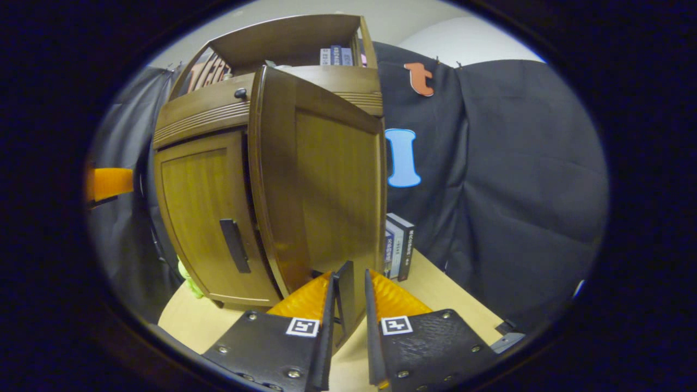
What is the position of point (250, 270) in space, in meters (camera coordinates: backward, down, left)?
(-0.319, 0.180, 0.225)

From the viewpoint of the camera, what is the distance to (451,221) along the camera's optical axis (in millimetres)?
986

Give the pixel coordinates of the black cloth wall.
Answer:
(501, 191)

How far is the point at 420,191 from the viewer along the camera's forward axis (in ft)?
2.858

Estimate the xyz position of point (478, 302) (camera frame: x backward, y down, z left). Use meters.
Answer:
(-0.380, 0.409, -0.452)

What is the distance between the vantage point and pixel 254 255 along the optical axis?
1.049 feet

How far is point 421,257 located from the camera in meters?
0.754

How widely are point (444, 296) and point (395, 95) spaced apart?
3.359 feet

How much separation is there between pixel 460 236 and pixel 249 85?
1307 mm

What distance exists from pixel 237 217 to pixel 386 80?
92.4 cm

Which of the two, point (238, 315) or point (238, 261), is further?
point (238, 315)

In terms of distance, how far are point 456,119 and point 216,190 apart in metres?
1.128

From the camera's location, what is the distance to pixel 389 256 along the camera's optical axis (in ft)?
1.936

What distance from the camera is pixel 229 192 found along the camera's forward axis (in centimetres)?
27.9

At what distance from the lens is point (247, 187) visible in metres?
0.291

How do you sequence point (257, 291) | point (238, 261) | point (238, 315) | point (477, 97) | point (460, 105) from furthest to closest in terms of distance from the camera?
point (460, 105)
point (477, 97)
point (238, 315)
point (257, 291)
point (238, 261)

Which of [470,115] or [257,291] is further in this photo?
[470,115]

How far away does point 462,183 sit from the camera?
89.7cm
